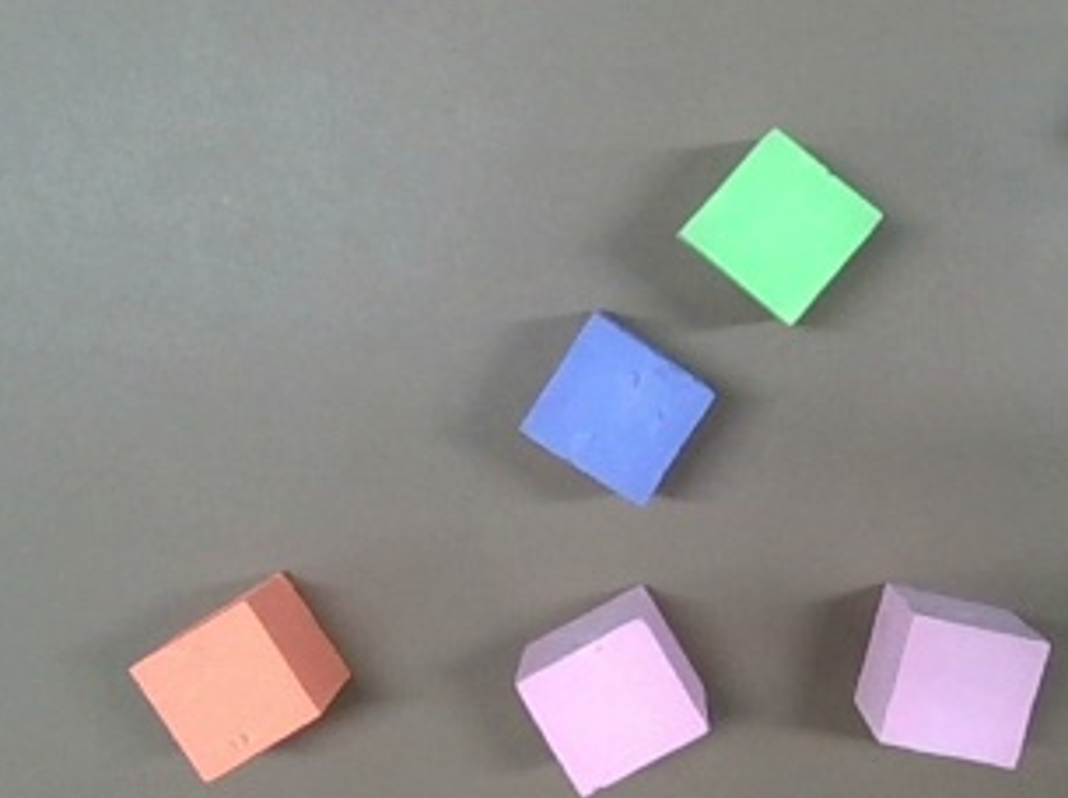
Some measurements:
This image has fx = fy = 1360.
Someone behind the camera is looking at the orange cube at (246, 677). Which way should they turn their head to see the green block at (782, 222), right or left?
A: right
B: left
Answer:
A
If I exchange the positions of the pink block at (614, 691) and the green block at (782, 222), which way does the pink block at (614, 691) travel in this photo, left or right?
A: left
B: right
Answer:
B
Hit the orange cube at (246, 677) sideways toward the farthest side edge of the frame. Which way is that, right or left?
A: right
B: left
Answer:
A
